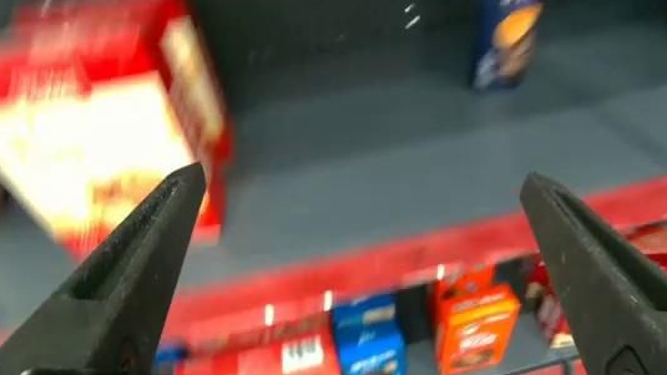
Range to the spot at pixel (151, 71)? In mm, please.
approximately 293 millimeters
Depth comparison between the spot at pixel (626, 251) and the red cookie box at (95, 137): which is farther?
the red cookie box at (95, 137)
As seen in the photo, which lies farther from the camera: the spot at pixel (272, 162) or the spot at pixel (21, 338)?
the spot at pixel (272, 162)
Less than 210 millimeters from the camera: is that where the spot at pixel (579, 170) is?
no
